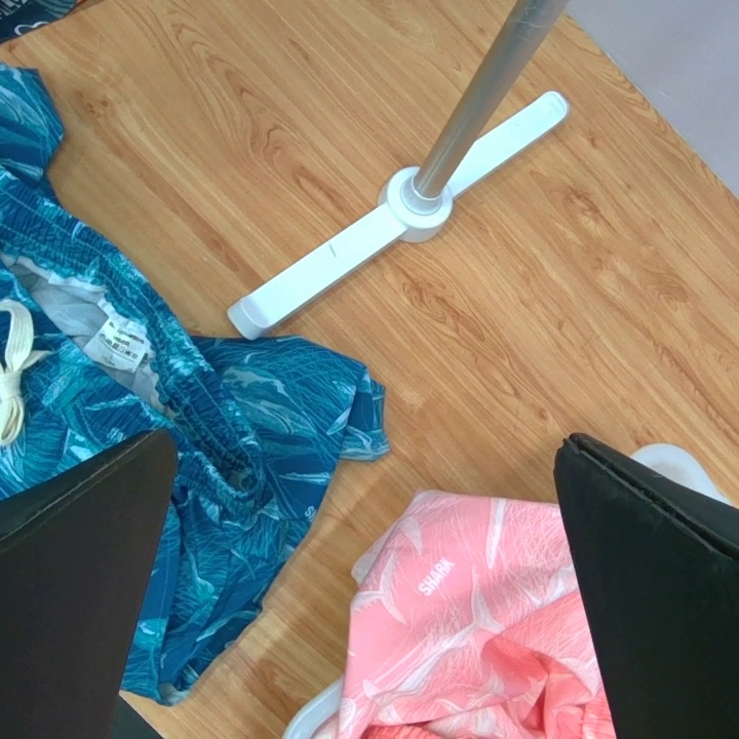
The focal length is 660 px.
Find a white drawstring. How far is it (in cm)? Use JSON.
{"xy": [4, 424], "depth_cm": 38.9}
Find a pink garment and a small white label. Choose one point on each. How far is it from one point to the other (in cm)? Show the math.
Pink garment: pixel (469, 665), depth ≈ 36.4 cm
Small white label: pixel (118, 345), depth ≈ 44.6 cm
Offset in the image plane ≈ 28.7 cm
Depth offset = 44.6 - 36.4 = 8.2 cm
Straight-line distance = √(offset in the image plane² + depth offset²) = √(28.7² + 8.2²) = 29.8 cm
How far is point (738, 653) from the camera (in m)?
0.075
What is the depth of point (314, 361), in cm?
48.2
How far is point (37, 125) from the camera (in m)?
0.465
